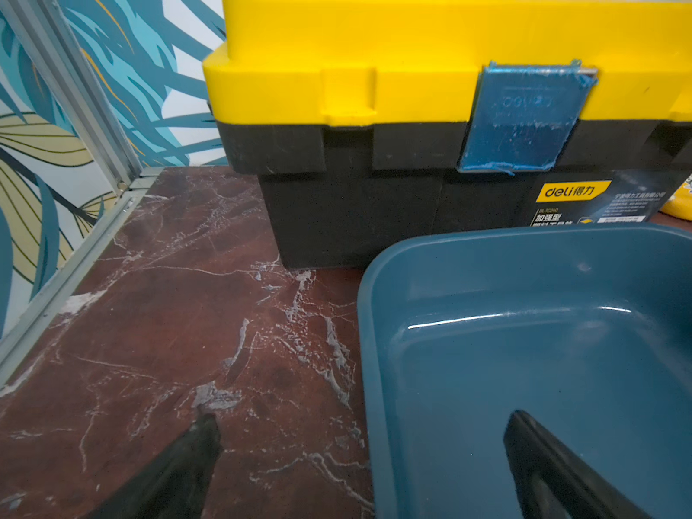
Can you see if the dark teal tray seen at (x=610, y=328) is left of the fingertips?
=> no
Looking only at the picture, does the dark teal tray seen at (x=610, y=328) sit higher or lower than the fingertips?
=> higher
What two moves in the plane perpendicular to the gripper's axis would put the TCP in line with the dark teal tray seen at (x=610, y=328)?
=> right: 19.1 cm, then down: 5.7 cm
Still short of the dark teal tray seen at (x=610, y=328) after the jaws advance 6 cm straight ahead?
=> yes
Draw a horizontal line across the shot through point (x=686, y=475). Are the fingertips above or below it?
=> above
